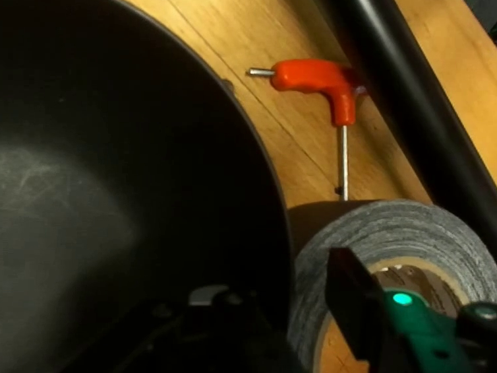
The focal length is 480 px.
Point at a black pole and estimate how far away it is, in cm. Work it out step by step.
Pixel: (359, 8)
Edges: (414, 168), (468, 138)
Span in the image = sqrt((468 - 414)^2 + (168 - 138)^2) = 62 px
Real span: about 2.7 cm
Depth = focal length * real span / span in the image = 480 * 2.7 / 62 = 20.9 cm
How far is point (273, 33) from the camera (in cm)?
23.5
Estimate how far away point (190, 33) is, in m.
0.219
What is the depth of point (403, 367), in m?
0.100
